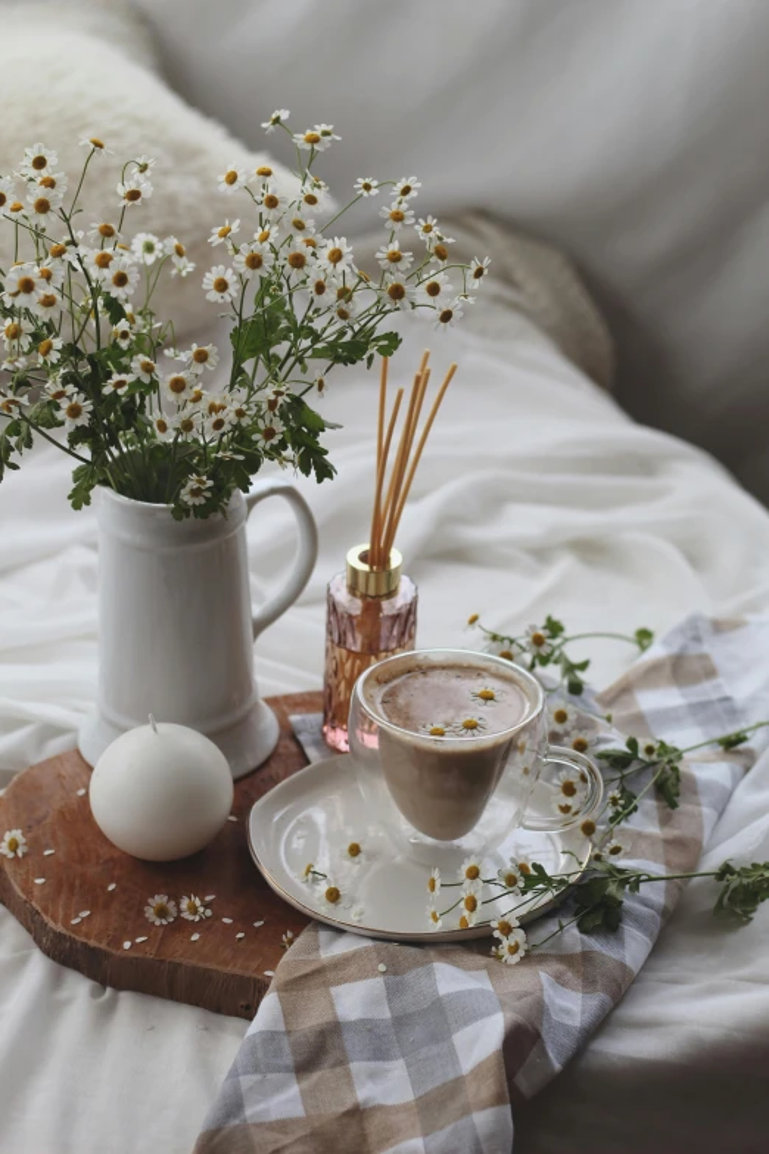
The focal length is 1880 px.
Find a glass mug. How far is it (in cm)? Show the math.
Position in the image: (461, 758)
Endpoints: (352, 705), (591, 814)
Apparent size = √((591 − 352)² + (814 − 705)²) = 263 px
Actual size ≈ 13.2 cm
Depth = focal length × actual size ÷ apparent size = 1880 × 13.2 ÷ 263 = 94.4 cm
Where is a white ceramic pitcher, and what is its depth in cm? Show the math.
Position in the image: (187, 622)
Endpoints: (178, 722), (196, 522)
Apparent size = √((196 − 178)² + (722 − 522)²) = 201 px
Actual size ≈ 10.7 cm
Depth = focal length × actual size ÷ apparent size = 1880 × 10.7 ÷ 201 = 100.1 cm
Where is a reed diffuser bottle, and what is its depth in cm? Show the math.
Position in the image: (376, 568)
Endpoints: (338, 750), (426, 352)
Apparent size = √((426 − 338)² + (750 − 352)²) = 408 px
Actual size ≈ 22.7 cm
Depth = focal length × actual size ÷ apparent size = 1880 × 22.7 ÷ 408 = 104.6 cm
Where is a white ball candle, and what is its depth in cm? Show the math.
Position in the image: (161, 792)
Endpoints: (92, 811), (230, 773)
Apparent size = √((230 − 92)² + (811 − 773)²) = 143 px
Actual size ≈ 7.2 cm
Depth = focal length × actual size ÷ apparent size = 1880 × 7.2 ÷ 143 = 94.7 cm
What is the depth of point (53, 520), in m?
1.369
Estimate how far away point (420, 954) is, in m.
0.894
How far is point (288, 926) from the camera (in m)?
0.927
